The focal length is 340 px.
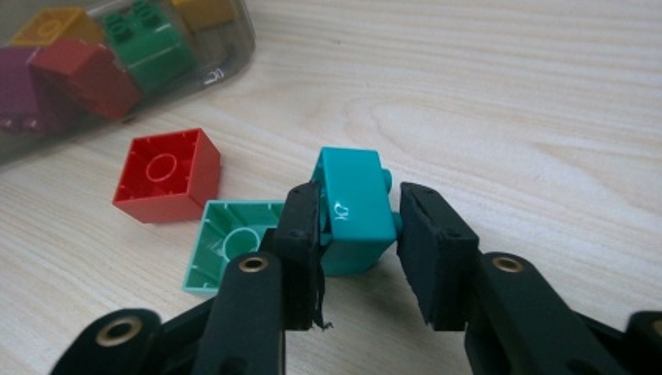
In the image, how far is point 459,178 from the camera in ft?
0.439

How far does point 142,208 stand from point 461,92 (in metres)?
0.145

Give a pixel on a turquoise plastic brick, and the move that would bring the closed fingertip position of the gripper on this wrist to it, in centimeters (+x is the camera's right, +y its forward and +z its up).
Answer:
(355, 207), offset (-0.2, -2.2, 0.1)

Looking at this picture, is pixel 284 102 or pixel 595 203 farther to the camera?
pixel 284 102

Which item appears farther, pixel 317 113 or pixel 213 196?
pixel 317 113

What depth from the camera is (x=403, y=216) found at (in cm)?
9.4

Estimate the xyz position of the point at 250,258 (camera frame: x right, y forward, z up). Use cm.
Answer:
(-1.6, 7.0, -1.5)

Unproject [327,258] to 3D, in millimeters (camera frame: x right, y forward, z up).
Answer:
(-1, 92, -19)

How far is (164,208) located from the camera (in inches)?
5.19

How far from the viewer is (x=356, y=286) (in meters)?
0.120

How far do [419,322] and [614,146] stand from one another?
102 millimetres

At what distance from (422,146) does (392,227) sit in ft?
0.217

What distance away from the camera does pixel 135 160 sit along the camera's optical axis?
0.139 meters

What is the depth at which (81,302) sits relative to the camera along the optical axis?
13.5 centimetres

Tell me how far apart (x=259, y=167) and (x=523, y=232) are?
0.109m

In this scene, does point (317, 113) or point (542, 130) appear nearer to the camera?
point (542, 130)

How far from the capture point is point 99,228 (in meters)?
0.152

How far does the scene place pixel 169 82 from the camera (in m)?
0.171
